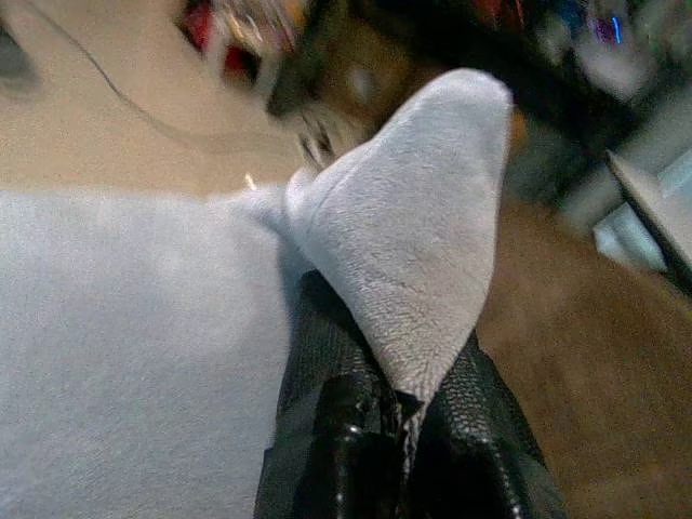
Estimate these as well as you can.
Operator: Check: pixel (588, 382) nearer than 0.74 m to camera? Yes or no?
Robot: yes
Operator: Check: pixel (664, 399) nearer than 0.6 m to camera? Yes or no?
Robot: yes
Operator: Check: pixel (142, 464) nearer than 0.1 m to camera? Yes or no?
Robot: yes
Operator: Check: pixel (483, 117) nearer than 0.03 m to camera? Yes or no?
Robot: no
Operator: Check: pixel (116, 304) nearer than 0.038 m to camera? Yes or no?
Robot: no
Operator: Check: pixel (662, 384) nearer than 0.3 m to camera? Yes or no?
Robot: no
